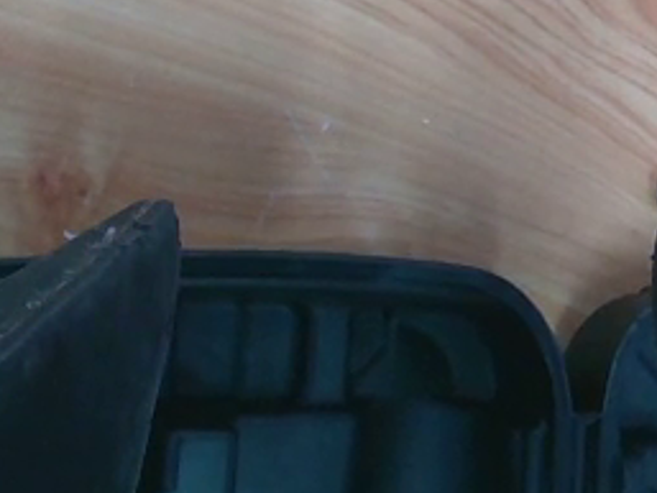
For point column 456, row 19 versus point column 57, row 489, closer to the camera is point column 57, row 489.
Seen from the camera, point column 134, row 343 lies at a depth of 5.2 inches.
From the look of it, point column 249, row 292 is 7.9 inches from the camera.
The camera is separated from point column 625, row 162 by 10.0 inches.
The z-distance from the camera to point column 591, row 21 is 9.8 inches.
